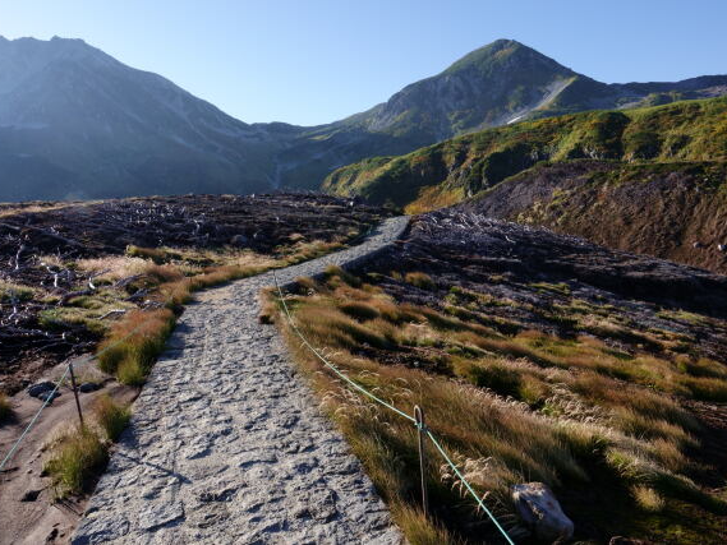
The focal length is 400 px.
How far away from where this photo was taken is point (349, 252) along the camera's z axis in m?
32.8

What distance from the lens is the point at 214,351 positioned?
1090 centimetres

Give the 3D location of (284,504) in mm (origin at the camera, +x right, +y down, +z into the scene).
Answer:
(-999, 2917, 5028)

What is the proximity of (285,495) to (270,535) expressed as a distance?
672 mm

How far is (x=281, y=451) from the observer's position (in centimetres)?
618

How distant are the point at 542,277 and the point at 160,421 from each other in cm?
3210

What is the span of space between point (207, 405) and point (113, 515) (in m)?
2.92

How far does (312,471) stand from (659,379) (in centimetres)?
1359

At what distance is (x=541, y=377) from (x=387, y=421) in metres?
6.69

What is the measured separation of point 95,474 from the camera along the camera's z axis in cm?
575

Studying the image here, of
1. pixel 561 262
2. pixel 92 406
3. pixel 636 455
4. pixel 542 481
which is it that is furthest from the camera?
pixel 561 262

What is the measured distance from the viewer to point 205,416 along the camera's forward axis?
7352 mm

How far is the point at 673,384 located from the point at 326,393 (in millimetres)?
12543

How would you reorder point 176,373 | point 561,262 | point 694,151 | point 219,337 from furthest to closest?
point 694,151 > point 561,262 > point 219,337 > point 176,373

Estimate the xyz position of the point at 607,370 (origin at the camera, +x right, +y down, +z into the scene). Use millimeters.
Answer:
(8529, 3450, 14478)

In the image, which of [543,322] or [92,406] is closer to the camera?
[92,406]

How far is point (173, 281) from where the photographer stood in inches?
819

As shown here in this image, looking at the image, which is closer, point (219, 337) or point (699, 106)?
point (219, 337)

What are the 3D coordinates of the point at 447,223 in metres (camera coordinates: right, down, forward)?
(9.95, -5.76, 48.38)

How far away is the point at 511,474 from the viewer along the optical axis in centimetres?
509

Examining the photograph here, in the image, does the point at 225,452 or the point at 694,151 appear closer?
the point at 225,452

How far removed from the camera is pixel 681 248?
43851 millimetres

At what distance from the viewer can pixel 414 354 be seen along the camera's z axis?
12544 mm
